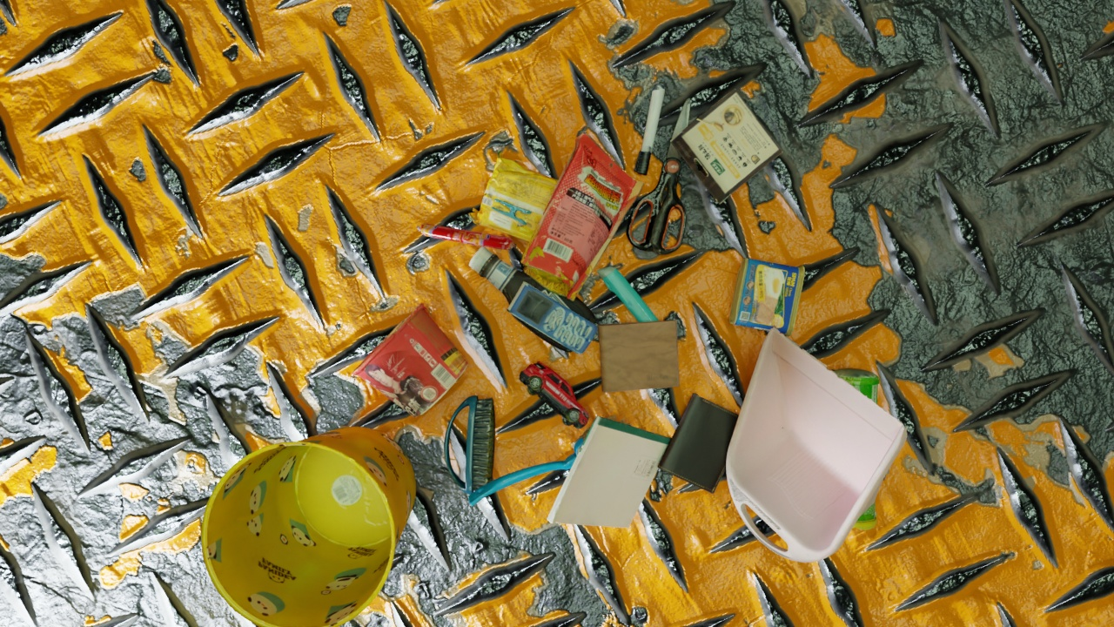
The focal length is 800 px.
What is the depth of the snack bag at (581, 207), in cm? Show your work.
Opposite edges: (610, 157), (549, 290)
True size across the view ≈ 20.3 cm
Apparent size = sqrt((610 - 549)^2 + (290 - 157)^2) = 146 px
Depth = focal length * true size / apparent size = 800 * 20.3 / 146 = 111.2 cm
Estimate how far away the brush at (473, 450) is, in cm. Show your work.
Opposite edges: (471, 395), (471, 493)
True size across the view ≈ 14.1 cm
Apparent size = 493 - 395 = 98 px
Depth = focal length * true size / apparent size = 800 * 14.1 / 98 = 115.1 cm
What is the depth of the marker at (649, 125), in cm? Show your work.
Opposite edges: (660, 86), (640, 173)
True size across the view ≈ 12.8 cm
Apparent size = sqrt((660 - 640)^2 + (173 - 86)^2) = 89 px
Depth = focal length * true size / apparent size = 800 * 12.8 / 89 = 115.1 cm
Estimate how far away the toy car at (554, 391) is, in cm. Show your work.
Opposite edges: (525, 368), (587, 422)
True size across the view ≈ 11.9 cm
Apparent size = sqrt((587 - 525)^2 + (422 - 368)^2) = 82 px
Depth = focal length * true size / apparent size = 800 * 11.9 / 82 = 116.1 cm
